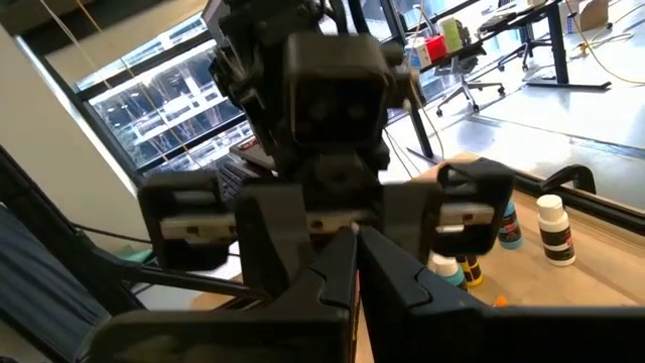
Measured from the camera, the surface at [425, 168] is 2.6 m away.
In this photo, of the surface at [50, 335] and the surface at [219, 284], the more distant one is the surface at [50, 335].
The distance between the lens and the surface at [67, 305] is 2.4 m.
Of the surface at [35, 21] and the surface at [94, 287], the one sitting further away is the surface at [35, 21].
